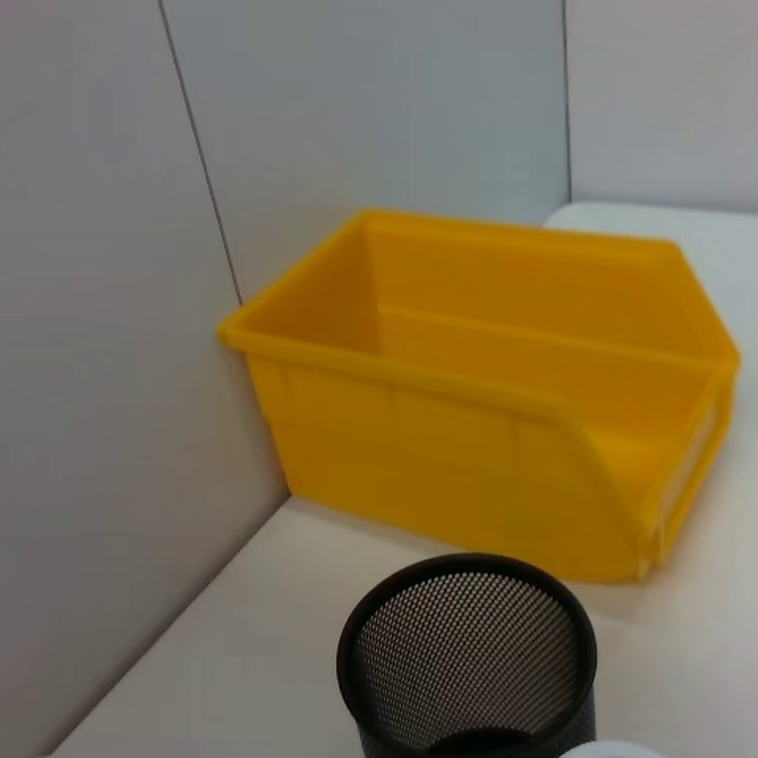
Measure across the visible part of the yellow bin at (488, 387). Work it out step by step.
Actual size ≈ 24.1 cm
Edge pixels: (250, 371), (728, 422)
Size in pixels = sqrt((728 - 250)^2 + (422 - 371)^2) = 481 px
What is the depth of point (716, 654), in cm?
41.7
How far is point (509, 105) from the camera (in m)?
0.689
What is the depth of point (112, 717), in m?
0.438
